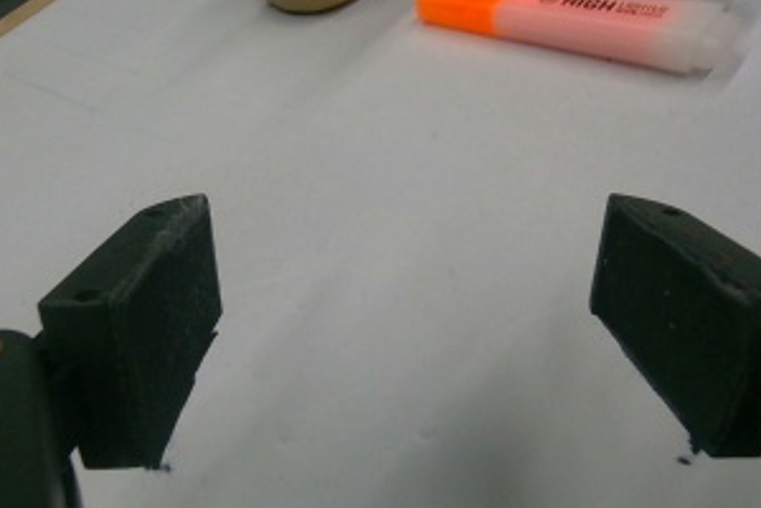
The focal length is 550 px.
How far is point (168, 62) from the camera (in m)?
0.277
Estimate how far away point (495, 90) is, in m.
0.203
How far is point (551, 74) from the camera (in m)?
0.201
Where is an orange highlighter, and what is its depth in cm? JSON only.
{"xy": [670, 34], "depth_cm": 17.7}
